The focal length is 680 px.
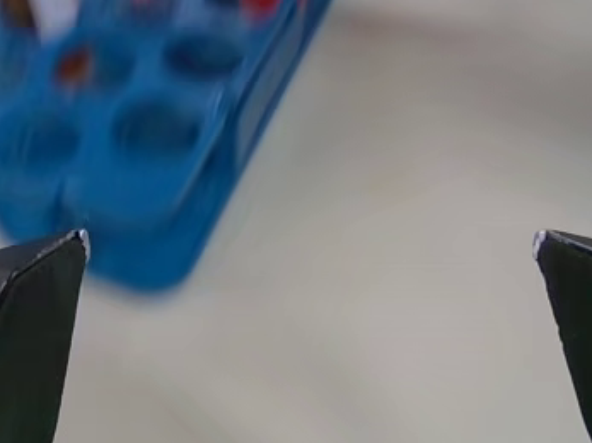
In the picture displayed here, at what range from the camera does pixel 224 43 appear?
9.37 inches

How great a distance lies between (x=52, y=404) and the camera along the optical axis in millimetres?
84

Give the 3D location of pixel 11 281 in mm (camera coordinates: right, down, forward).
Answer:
(-32, 7, 74)

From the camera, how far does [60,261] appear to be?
3.52 inches

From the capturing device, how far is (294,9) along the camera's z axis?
0.873 feet

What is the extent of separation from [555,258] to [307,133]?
0.20 meters

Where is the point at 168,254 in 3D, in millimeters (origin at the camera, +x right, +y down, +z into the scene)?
(-45, 12, 233)

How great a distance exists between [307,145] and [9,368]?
227mm

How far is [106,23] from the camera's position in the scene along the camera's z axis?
0.782 ft

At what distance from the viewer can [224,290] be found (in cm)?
24.7

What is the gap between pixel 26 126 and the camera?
0.708 ft

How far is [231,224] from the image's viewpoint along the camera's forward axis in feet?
0.87

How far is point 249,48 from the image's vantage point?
0.773ft

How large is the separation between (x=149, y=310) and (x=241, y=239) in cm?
4.6

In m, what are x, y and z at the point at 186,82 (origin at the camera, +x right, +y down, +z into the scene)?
(-0.037, -0.047, 0.225)
